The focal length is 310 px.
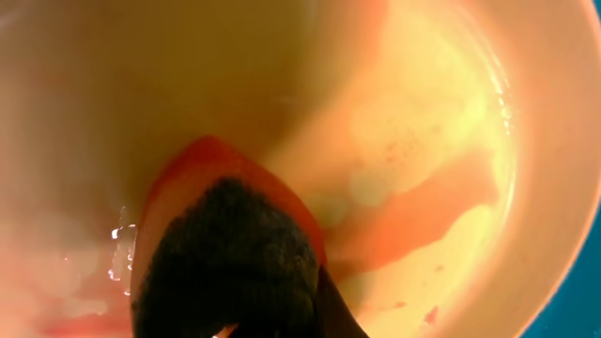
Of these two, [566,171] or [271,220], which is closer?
[271,220]

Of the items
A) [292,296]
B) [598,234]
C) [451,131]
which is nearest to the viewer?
[292,296]

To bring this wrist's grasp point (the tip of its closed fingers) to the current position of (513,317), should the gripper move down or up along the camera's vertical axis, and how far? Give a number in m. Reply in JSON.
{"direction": "down", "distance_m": 0.033}

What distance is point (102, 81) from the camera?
0.243ft

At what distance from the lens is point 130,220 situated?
0.281 feet

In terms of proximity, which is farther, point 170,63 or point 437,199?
point 437,199

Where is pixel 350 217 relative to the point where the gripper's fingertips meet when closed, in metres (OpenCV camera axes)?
(0.018, -0.018, 0.009)

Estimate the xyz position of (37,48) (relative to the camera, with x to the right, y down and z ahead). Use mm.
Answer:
(-58, -26, 67)

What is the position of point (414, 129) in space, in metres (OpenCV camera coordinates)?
(0.038, -0.013, 0.099)

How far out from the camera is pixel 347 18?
0.262ft

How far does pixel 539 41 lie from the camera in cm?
9.6

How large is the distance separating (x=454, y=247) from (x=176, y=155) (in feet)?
0.36

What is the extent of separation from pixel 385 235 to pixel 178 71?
0.280ft

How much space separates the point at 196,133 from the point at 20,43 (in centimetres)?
4.2

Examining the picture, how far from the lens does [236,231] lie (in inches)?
2.91

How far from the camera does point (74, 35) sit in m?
0.07

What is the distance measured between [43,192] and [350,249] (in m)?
0.09

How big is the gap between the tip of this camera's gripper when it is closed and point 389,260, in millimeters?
39

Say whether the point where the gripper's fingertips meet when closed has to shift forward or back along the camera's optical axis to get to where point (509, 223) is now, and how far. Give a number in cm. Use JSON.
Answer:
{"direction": "forward", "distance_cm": 3.1}

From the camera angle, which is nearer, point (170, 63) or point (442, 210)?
point (170, 63)

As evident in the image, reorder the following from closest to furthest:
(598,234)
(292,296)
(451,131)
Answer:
(292,296) → (451,131) → (598,234)

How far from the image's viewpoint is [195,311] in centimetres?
7.2

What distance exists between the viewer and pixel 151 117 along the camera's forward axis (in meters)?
0.08

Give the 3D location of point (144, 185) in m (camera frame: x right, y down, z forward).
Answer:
(-0.043, 0.005, 0.086)

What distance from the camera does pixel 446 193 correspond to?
0.366 feet

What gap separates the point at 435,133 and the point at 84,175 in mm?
105
